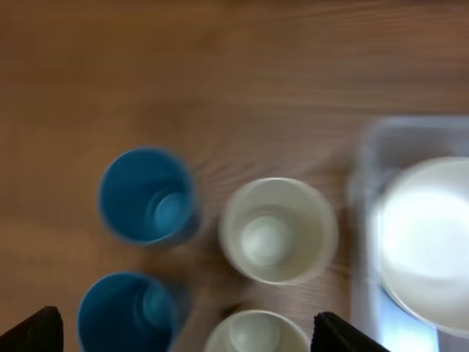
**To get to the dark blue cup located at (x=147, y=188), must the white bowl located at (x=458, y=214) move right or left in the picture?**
left

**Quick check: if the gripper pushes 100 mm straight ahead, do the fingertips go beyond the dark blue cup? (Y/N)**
N

